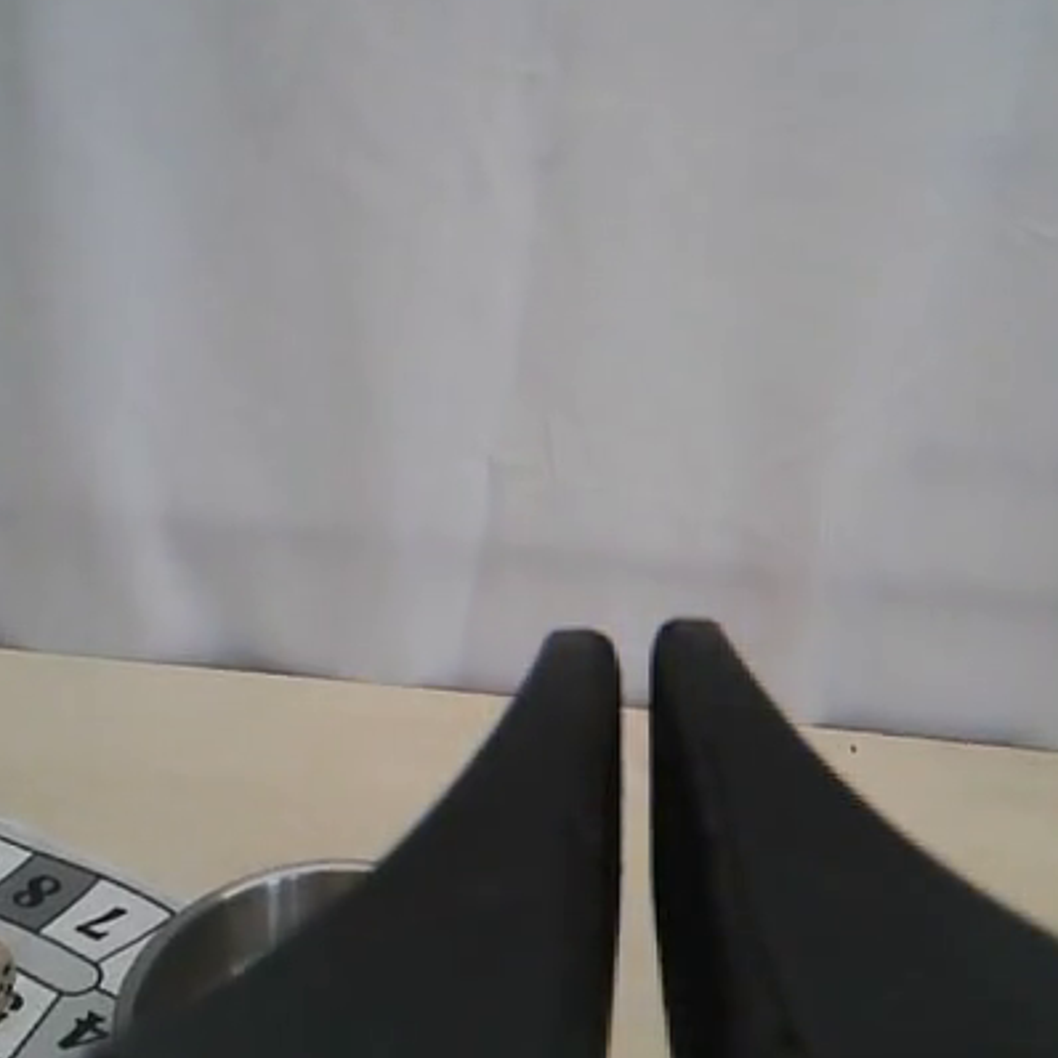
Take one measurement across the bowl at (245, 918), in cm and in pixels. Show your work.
Actual size ~ 12.2 cm
Edge pixels: (115, 1013), (317, 862)
Apparent size = sqrt((317 - 115)**2 + (1013 - 862)**2) = 252 px
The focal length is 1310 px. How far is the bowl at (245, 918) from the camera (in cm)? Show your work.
Depth = focal length * actual size / apparent size = 1310 * 12.2 / 252 = 63.4 cm
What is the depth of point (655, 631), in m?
0.918
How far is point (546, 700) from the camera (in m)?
0.099
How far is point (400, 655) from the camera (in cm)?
94.0
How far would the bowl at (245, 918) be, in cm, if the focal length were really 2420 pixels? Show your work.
Depth = focal length * actual size / apparent size = 2420 * 12.2 / 252 = 117.2 cm
